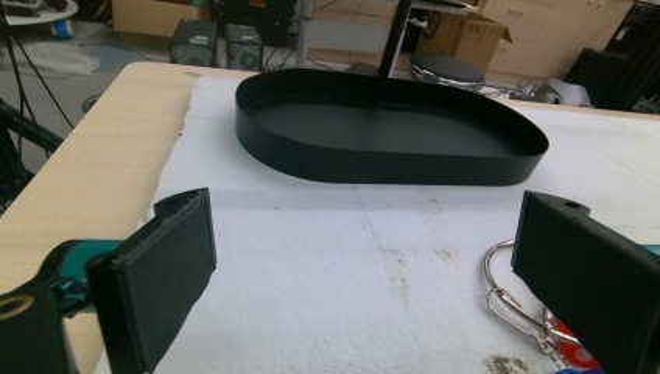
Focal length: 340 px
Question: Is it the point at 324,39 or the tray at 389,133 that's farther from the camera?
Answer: the point at 324,39

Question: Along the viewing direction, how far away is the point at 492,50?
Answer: about 85.1 inches

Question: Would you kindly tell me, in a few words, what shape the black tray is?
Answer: A long oval with rounded ends

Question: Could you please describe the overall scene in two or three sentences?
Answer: A wooden table partly covered with a white sheet holds a black tray and a metal ring with something red beside it. Two dark gripper fingers reach in from the left and right edges of the view. Behind the table is a cluttered room with cardboard boxes, cabinets and various pieces of equipment.

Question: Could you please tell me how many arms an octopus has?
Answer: An octopus has eight arms.

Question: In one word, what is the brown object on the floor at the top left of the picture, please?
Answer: Box

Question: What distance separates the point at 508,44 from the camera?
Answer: about 107.3 inches

